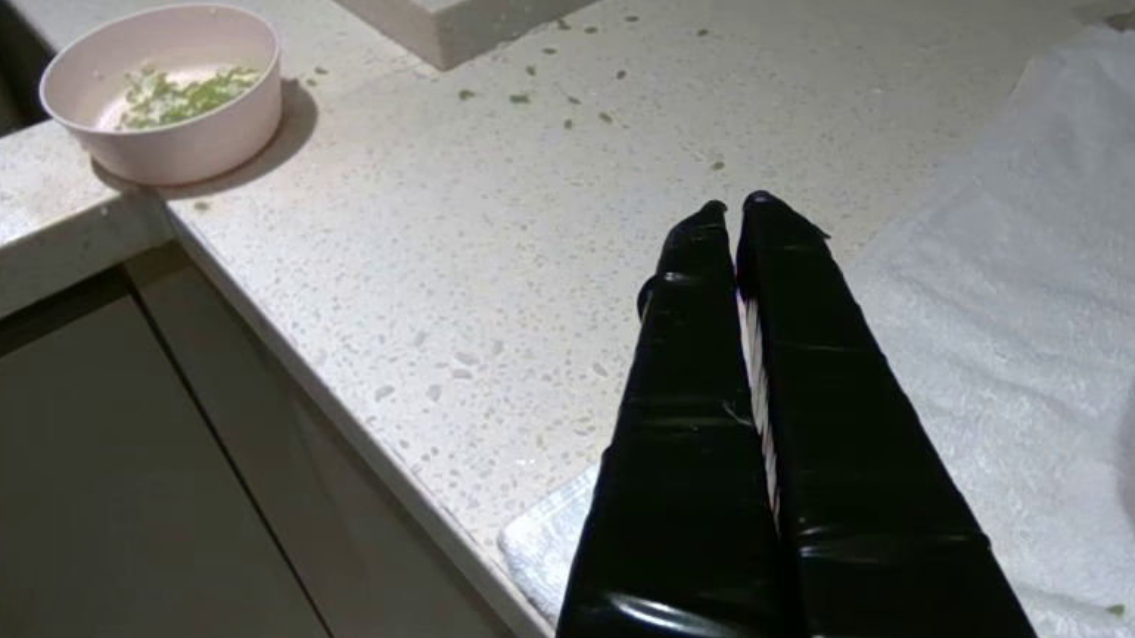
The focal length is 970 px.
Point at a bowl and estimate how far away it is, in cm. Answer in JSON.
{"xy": [184, 39], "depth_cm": 54.9}
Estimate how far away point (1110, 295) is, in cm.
42.8
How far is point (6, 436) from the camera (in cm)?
53.4
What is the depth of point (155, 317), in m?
0.559
